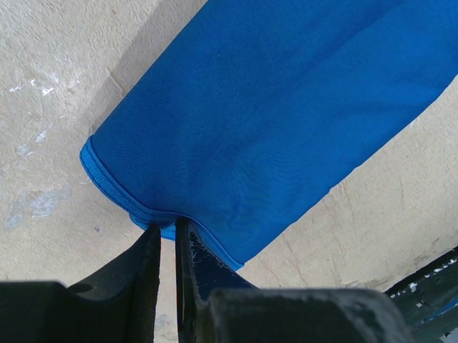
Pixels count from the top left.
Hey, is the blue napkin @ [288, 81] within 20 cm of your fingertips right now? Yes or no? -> yes
